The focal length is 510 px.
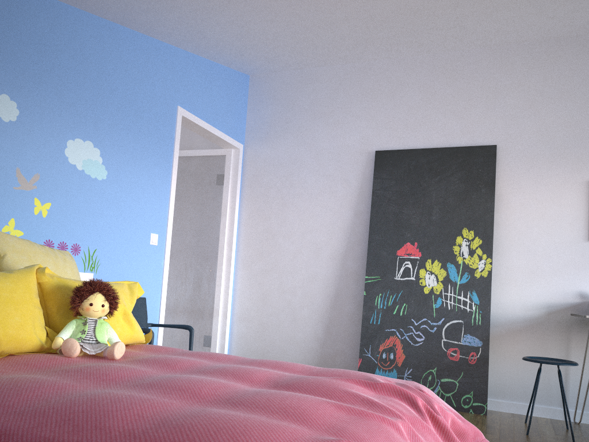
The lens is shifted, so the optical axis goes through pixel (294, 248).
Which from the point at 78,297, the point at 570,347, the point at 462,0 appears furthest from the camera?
the point at 570,347

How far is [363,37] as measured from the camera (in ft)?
12.2

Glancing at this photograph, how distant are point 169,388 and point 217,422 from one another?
382 mm

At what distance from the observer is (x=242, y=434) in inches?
43.5

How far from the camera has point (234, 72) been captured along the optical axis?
4.65 meters

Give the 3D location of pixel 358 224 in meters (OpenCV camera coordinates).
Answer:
(0.55, -0.21, 4.34)

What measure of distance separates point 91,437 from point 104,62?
271cm

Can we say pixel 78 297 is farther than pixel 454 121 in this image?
No

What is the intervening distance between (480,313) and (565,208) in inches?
39.3

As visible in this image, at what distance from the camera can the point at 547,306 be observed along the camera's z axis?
372cm

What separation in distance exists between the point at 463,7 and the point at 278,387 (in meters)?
2.65

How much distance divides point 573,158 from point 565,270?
831mm

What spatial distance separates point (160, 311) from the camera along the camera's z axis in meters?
3.74

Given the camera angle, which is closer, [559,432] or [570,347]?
[559,432]

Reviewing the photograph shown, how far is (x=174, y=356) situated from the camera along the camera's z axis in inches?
84.3

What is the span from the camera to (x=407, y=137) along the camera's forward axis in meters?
4.25

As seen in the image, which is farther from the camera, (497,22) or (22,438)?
(497,22)

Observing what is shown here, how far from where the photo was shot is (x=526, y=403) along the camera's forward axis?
3708mm

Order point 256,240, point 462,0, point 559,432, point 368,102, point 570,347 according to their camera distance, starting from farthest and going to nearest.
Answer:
point 256,240 → point 368,102 → point 570,347 → point 559,432 → point 462,0

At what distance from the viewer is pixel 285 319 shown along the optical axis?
14.8 feet

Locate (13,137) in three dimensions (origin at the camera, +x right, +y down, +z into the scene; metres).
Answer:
(-1.44, -0.57, 2.62)

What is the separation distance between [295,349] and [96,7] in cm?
295

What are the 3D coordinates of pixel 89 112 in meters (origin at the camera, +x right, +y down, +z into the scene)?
(-1.24, -0.82, 3.08)
